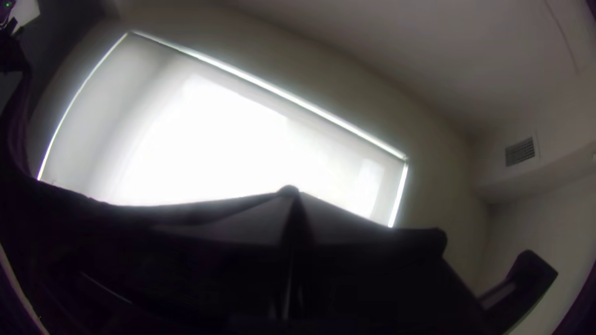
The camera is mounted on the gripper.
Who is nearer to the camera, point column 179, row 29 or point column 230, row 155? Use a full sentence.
Between point column 179, row 29 and point column 230, row 155, the one more in the foreground is point column 230, row 155.

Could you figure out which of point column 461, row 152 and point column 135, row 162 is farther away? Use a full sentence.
Depth comparison of point column 461, row 152 and point column 135, row 162: the farther is point column 461, row 152.

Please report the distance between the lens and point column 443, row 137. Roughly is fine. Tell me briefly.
Point column 443, row 137 sits 40 inches from the camera.

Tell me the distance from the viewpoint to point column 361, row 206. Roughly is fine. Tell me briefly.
The depth of point column 361, row 206 is 34 inches.

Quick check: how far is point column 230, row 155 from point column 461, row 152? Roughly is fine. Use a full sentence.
The distance separating point column 230, row 155 and point column 461, row 152 is roughly 51 inches.

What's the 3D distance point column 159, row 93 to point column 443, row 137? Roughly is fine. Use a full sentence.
Going straight from point column 159, row 93 to point column 443, row 137 covers 60 inches.

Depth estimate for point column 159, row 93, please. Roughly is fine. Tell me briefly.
Point column 159, row 93 sits 33 inches from the camera.

